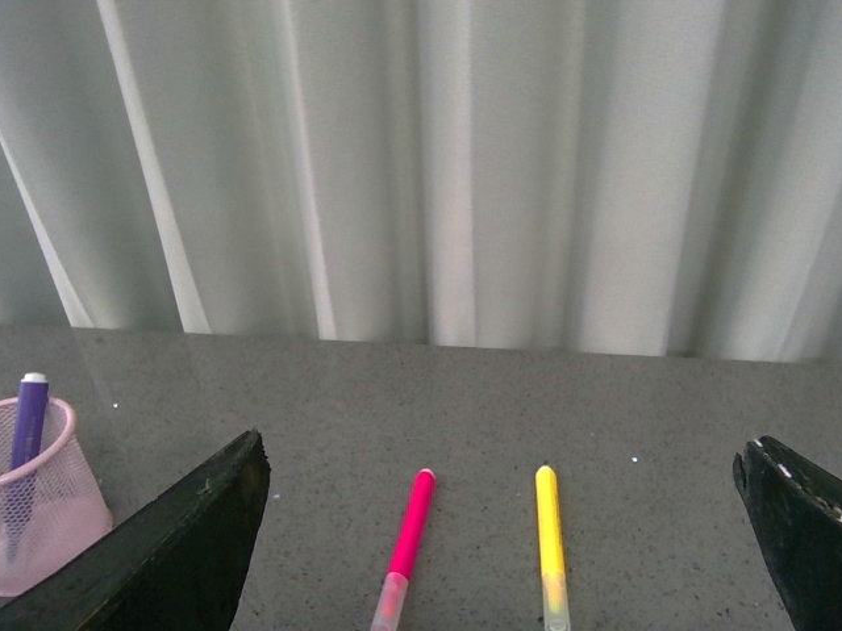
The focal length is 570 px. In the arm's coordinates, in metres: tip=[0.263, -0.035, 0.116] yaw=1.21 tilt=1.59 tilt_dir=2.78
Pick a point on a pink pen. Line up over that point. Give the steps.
Pink pen: pixel (399, 579)
Where the gripper would land: below the image
Error right in the image ≈ -0.056 m
Error up in the image ≈ 0.162 m
Image right, in the arm's axes = (cos(yaw), sin(yaw)) = (cos(1.21), sin(1.21)) = (0.353, 0.936)
Image up, in the arm's axes = (-sin(yaw), cos(yaw)) = (-0.936, 0.353)
Move = error right * image right + error up * image up = -0.056 * (0.353, 0.936) + 0.162 * (-0.936, 0.353) = (-0.171, 0.005) m
Target = tip + move = (0.263, -0.035) + (-0.171, 0.005) = (0.092, -0.030) m
Length of the move = sqrt((-0.171)^2 + 0.005^2) = 0.171 m
Lined up already (within 0.02 m)? 0.171 >= 0.02, so no
